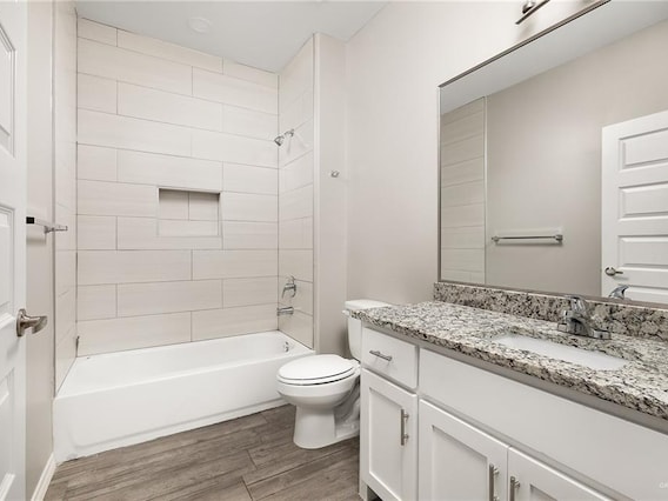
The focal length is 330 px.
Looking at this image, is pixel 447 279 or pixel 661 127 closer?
pixel 661 127

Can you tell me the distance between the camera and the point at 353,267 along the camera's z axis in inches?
99.1

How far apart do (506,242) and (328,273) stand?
53.1 inches

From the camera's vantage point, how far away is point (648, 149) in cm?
102

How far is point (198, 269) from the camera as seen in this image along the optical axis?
9.15 feet

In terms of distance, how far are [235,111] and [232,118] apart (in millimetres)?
71

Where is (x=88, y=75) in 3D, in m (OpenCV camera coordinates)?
(-1.72, -1.23, 2.42)

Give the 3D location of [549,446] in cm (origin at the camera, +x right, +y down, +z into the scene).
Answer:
(51, 46, 76)

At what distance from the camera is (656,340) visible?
0.97 meters

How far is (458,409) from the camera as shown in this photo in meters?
1.00

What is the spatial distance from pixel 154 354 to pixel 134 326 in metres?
0.26

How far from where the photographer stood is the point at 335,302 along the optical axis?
8.34ft

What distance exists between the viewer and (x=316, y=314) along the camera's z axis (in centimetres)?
248

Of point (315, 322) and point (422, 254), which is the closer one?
point (422, 254)

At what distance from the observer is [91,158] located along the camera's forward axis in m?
2.44

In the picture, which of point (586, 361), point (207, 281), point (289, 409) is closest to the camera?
point (586, 361)

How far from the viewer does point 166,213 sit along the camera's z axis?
2753 millimetres

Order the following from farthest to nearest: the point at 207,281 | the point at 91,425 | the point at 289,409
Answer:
the point at 207,281
the point at 289,409
the point at 91,425

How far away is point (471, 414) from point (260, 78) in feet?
10.1

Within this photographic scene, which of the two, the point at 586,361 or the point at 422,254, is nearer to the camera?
the point at 586,361

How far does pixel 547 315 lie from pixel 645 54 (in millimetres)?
935

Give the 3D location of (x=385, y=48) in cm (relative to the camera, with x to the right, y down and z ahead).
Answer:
(34, -132, 216)

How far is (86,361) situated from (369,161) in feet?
7.76
